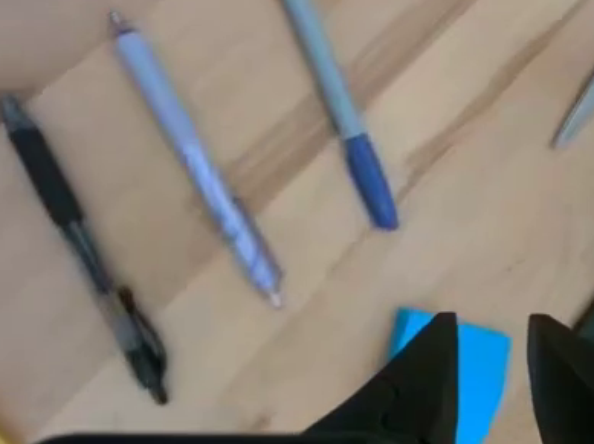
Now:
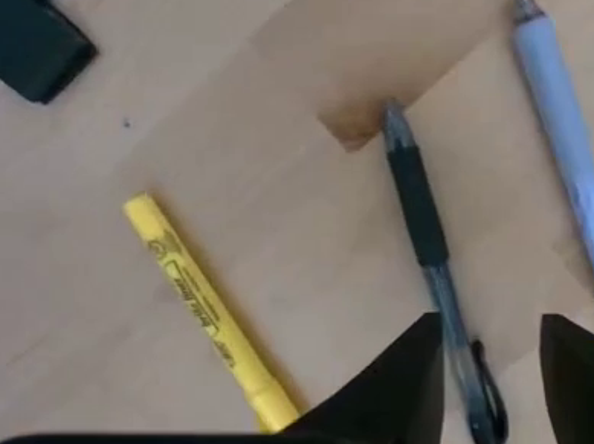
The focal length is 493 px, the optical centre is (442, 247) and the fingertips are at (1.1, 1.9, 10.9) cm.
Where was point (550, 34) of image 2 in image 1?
[144, 44]
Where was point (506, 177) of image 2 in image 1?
[130, 153]
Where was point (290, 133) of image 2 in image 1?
out of view
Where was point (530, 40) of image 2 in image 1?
[128, 49]
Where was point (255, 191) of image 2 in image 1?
out of view
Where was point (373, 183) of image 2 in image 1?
[4, 163]
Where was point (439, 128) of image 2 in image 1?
[62, 118]
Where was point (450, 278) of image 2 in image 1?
[87, 235]
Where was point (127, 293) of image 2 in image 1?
out of view
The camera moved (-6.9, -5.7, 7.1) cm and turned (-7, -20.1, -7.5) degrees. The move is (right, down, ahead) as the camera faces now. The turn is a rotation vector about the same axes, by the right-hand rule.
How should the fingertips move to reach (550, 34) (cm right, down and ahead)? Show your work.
Same point in image 1: (144, 44)
Lens distortion: small
Corrected for the turn = (144, 44) rotated by (7, 20.1, 7.5) degrees = (364, -24)
Shift in x = 364 - 550 = -186 px
Pixels from centre = 364 - 442 = -78 px
Depth = (focal length * move right - pixels from centre * move ahead) / shift = (493 * (-6.9) - (-78) * 7.1) / (-186) = (-3401.7 - (-553.8)) / (-186) = -2847.9 / (-186) = 15.3 cm
Right of the camera = (x - centre x) * depth / focal length = (550 - 442) * 15.3 / 493 = 3.4 cm
Down from the camera = (y - centre y) * depth / focal length = (34 - 247) * 15.3 / 493 = -6.6 cm
From the fingertips = (right, down, depth) - fingertips = (3.4, -6.6, 15.3) - (1.1, 1.9, 10.9) = (2.3, -8.5, 4.4) cm
Between the fingers? no
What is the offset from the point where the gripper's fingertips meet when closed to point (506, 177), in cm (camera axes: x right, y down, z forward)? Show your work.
Same point in image 1: (130, 153)
Lens distortion: small
Corrected for the turn = (130, 153) rotated by (7, 20.1, 7.5) degrees = (345, 80)
Shift in x = 345 - 506 = -161 px
Pixels from centre = 345 - 442 = -97 px
Depth = (focal length * move right - pixels from centre * move ahead) / shift = (493 * (-6.9) - (-97) * 7.1) / (-161) = (-3401.7 - (-688.7)) / (-161) = -2713 / (-161) = 16.9 cm
Right of the camera = (x - centre x) * depth / focal length = (506 - 442) * 16.9 / 493 = 2.2 cm
Down from the camera = (y - centre y) * depth / focal length = (177 - 247) * 16.9 / 493 = -2.4 cm
From the fingertips = (right, down, depth) - fingertips = (2.2, -2.4, 16.9) - (1.1, 1.9, 10.9) = (1.1, -4.3, 6.0) cm
Between the fingers? no
